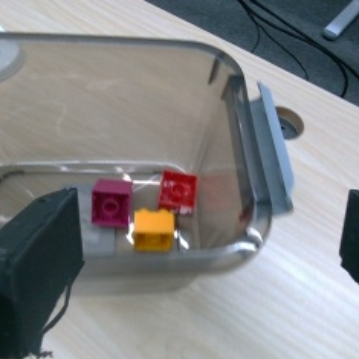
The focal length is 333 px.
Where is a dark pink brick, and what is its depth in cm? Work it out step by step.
Position in the image: (112, 204)
Edges: (110, 226), (112, 180)
Apparent size = sqrt((112 - 110)**2 + (226 - 180)**2) = 46 px
Real size ~ 3.9 cm
Depth = focal length * real size / apparent size = 333 * 3.9 / 46 = 28.2 cm
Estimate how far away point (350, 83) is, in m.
1.405
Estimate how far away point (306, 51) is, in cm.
148.5
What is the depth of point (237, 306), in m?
0.271
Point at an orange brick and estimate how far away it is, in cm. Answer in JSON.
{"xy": [154, 229], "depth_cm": 26.0}
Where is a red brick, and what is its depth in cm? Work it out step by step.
Position in the image: (177, 190)
Edges: (174, 211), (182, 174)
Apparent size = sqrt((182 - 174)**2 + (211 - 174)**2) = 38 px
Real size ~ 3.4 cm
Depth = focal length * real size / apparent size = 333 * 3.4 / 38 = 29.8 cm
